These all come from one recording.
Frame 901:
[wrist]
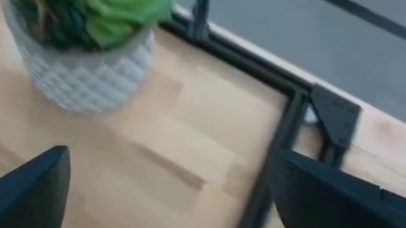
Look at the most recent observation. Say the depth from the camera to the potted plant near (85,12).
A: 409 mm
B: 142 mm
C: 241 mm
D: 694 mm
C

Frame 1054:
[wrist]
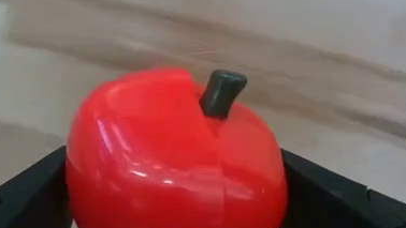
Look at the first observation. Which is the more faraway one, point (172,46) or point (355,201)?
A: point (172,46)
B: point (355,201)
A

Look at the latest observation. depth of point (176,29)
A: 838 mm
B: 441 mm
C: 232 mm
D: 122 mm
D

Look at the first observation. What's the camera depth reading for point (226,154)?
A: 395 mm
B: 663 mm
A

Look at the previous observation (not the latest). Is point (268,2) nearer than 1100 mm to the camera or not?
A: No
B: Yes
A

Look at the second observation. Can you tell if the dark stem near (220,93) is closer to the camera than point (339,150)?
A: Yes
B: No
A

